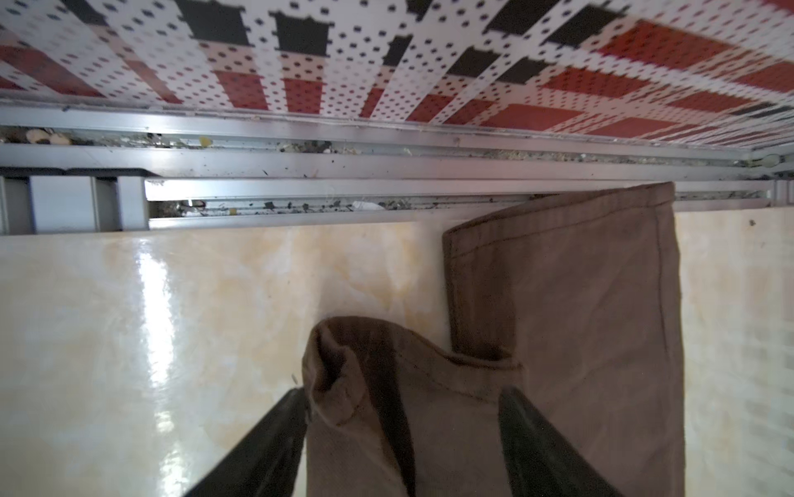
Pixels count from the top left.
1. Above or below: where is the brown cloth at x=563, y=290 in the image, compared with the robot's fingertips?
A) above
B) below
A)
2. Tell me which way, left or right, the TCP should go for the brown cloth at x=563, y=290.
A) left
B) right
B)
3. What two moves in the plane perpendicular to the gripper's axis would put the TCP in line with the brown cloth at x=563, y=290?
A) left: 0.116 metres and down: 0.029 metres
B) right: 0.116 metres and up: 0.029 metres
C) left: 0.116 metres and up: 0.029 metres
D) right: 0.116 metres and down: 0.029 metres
D)
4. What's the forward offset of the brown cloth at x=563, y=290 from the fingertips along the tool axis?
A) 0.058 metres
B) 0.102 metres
B)
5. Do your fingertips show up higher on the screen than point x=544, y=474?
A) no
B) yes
B)
